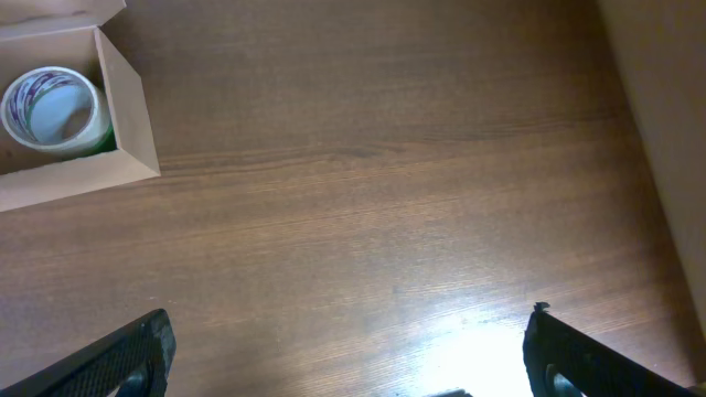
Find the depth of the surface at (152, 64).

46.3 cm

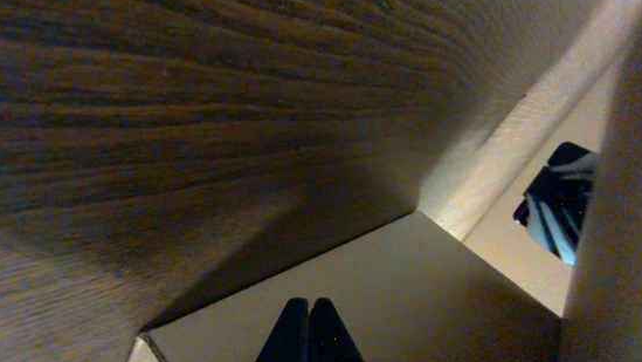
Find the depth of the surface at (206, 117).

6.6 cm

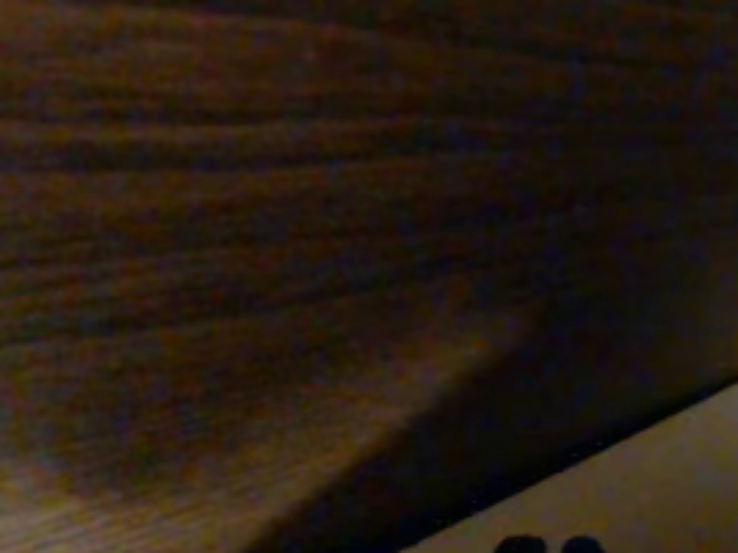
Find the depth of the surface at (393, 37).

6.6 cm

